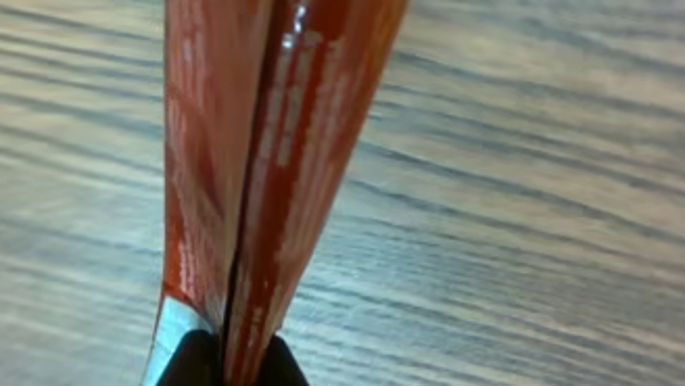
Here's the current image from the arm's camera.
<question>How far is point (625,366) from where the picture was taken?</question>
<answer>about 18.0 cm</answer>
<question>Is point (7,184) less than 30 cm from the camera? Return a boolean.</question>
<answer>true</answer>
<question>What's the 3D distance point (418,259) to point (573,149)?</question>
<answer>about 4.3 cm</answer>
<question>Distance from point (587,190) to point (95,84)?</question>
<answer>about 11.2 cm</answer>
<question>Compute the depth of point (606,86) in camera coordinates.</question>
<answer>about 14.5 cm</answer>
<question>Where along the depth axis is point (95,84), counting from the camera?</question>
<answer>about 14.7 cm</answer>
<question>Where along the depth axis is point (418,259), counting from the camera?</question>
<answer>about 16.7 cm</answer>
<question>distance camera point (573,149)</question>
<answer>about 15.2 cm</answer>
